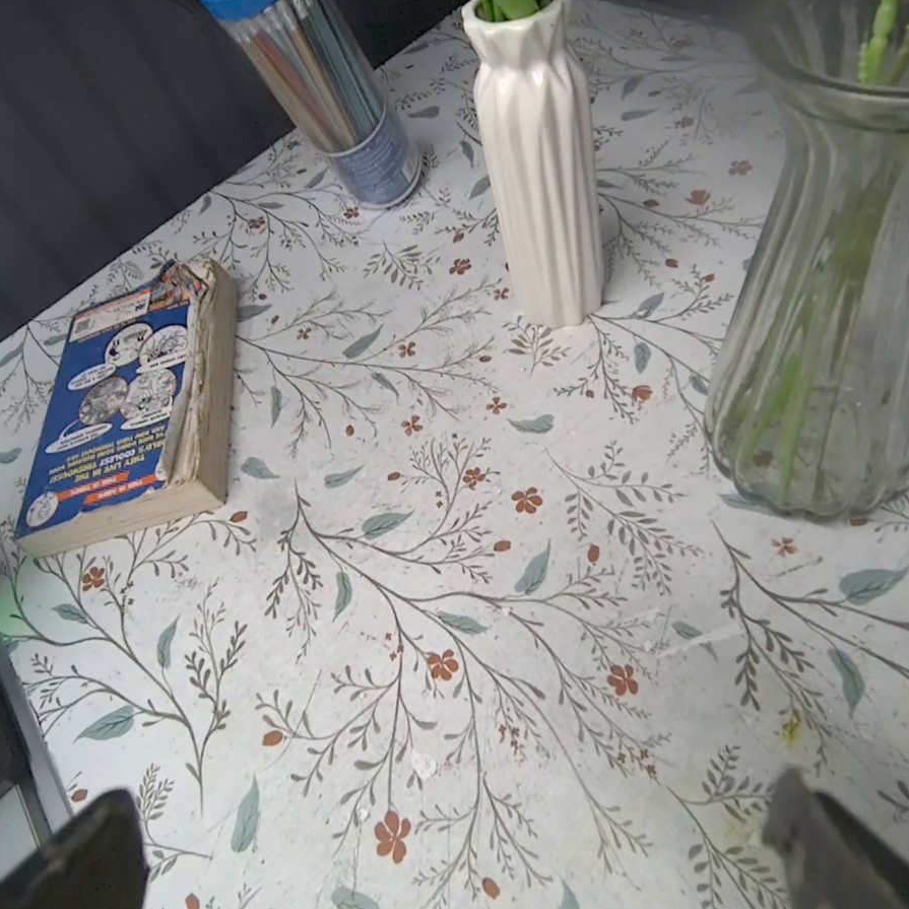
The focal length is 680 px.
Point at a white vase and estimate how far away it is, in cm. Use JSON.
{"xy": [532, 90], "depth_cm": 33.0}
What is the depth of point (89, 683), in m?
0.38
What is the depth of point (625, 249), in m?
0.48
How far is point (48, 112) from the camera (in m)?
0.57
